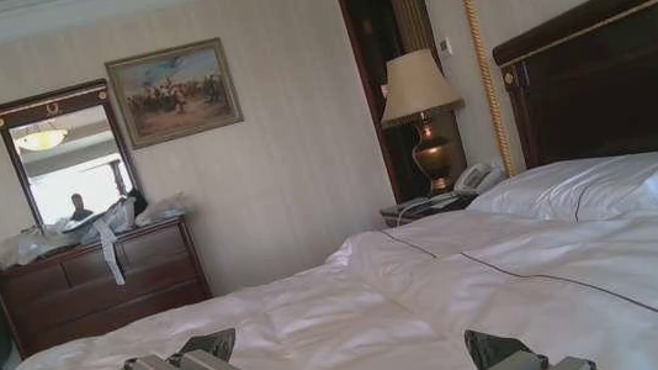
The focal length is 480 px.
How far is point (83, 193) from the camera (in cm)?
330.5
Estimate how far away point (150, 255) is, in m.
3.03
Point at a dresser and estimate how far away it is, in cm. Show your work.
Position in the image: (65, 297)
Edge pixels: (6, 317), (196, 255)
Apparent span = sqrt((196 - 6)^2 + (317 - 255)^2) = 200 px
True span: about 116.0 cm
Distance from the camera = focal length * true span / apparent span = 480 * 116.0 / 200 = 278.4 cm
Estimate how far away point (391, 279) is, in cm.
117.4
